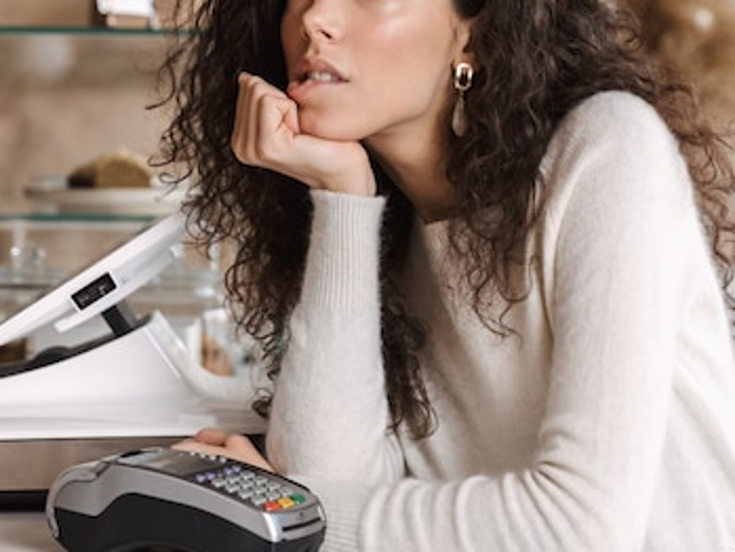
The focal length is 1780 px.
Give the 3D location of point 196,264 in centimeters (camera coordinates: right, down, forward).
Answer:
(-20, -1, 210)

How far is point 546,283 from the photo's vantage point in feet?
4.18

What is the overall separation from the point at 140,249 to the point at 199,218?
0.20 ft

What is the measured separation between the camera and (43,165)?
2.69 meters

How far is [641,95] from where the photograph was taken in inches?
53.8

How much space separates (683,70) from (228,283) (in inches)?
95.0

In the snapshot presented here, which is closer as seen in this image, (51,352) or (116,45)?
(51,352)

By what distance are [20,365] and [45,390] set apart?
43 mm

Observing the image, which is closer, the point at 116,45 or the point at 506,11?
the point at 506,11

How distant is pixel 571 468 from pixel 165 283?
935mm

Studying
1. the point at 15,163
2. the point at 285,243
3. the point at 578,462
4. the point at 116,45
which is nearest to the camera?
the point at 578,462

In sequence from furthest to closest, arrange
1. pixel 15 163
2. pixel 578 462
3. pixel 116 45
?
pixel 15 163 → pixel 116 45 → pixel 578 462

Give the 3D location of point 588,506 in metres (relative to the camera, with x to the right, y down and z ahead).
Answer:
(0.15, 0.15, 1.18)

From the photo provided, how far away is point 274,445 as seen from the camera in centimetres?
136

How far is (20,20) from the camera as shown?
2677 mm

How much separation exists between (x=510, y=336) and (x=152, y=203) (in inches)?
34.7

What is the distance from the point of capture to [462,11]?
134 cm

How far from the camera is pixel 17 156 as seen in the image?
268 cm

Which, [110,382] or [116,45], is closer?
[110,382]

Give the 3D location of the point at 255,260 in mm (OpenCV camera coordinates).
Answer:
(-94, -13, 1501)

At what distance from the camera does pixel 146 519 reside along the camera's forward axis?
1195 mm

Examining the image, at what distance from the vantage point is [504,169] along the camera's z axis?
1310mm

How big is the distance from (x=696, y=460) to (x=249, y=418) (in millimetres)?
393
